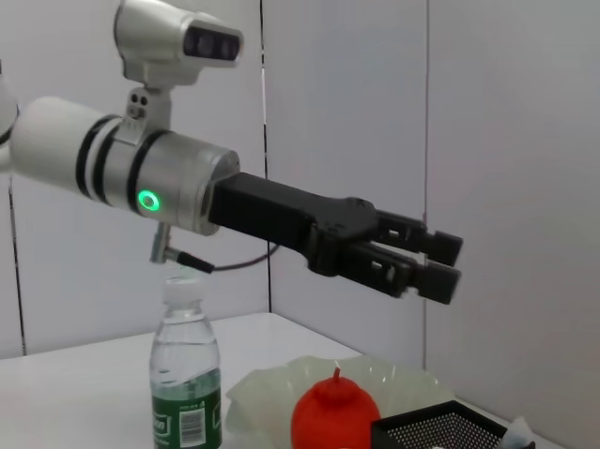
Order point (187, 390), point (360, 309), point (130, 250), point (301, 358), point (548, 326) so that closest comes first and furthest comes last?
1. point (187, 390)
2. point (548, 326)
3. point (301, 358)
4. point (360, 309)
5. point (130, 250)

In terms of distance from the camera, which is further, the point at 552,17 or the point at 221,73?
the point at 221,73

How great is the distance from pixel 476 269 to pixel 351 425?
0.735 feet

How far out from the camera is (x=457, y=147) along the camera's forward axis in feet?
2.032

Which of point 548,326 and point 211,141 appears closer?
point 548,326

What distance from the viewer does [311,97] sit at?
2.798 feet

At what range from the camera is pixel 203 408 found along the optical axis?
18.85 inches

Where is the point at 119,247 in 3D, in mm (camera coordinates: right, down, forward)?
(-279, 36, 889)

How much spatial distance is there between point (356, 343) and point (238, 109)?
0.432m

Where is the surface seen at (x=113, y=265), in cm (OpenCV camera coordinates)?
(-28.9, 6.4, 88.8)

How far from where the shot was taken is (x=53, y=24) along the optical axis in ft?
2.638

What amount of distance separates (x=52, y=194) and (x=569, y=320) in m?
0.690

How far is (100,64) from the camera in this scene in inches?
33.10

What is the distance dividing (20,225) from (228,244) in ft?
1.047

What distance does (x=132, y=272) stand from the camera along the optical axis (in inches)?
35.61

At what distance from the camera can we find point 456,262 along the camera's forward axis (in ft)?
2.086

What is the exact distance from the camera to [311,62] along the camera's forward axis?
33.26 inches

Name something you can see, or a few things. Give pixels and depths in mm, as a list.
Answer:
- bottle [185, 375]: 475 mm
- fruit plate [268, 397]: 577 mm
